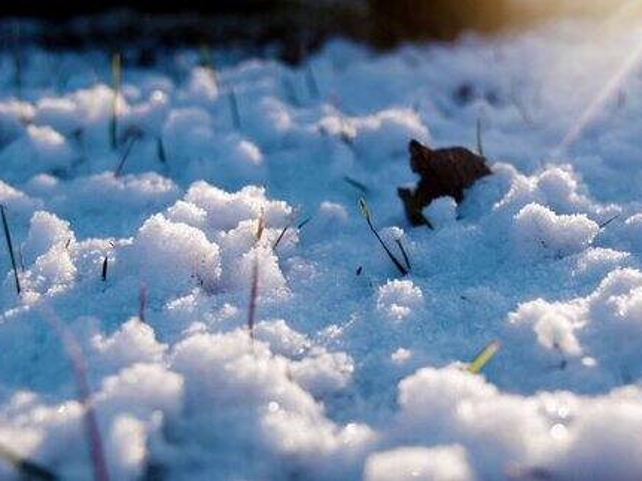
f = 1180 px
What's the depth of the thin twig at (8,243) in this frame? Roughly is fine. 41 cm
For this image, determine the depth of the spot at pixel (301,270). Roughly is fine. 42 cm
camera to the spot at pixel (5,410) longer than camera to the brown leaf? nope
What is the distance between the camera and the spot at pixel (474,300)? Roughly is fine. 40 cm
